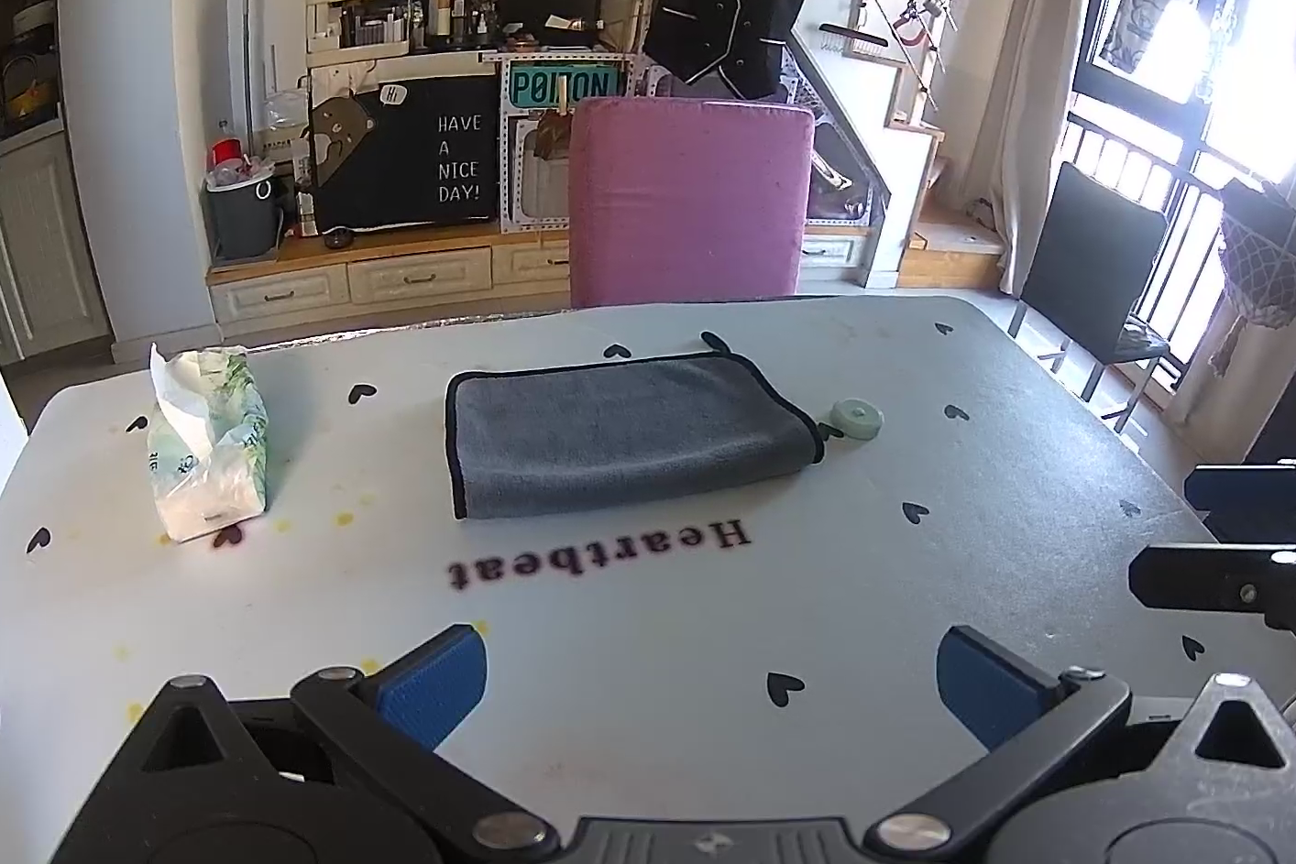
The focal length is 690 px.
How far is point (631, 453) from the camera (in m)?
0.556
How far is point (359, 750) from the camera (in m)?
0.073
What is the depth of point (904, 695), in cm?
42.6
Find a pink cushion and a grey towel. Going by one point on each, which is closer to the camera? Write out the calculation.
Pink cushion: pixel (690, 194), depth ≈ 195.7 cm
Grey towel: pixel (573, 438), depth ≈ 56.2 cm
Compare the depths: 56.2 < 195.7
Answer: grey towel
